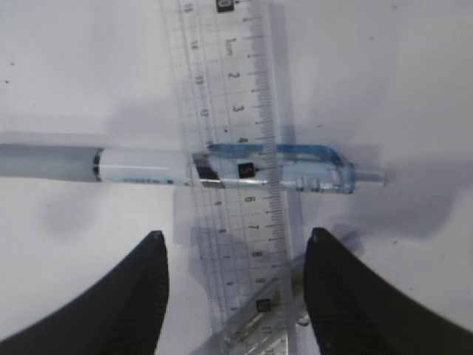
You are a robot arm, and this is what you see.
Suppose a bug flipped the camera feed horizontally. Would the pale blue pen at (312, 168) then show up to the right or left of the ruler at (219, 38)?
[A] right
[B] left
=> [B]
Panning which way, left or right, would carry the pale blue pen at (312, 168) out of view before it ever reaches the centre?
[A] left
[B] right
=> [A]
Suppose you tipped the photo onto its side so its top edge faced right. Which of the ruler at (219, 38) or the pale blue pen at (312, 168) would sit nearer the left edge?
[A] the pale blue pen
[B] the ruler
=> [A]
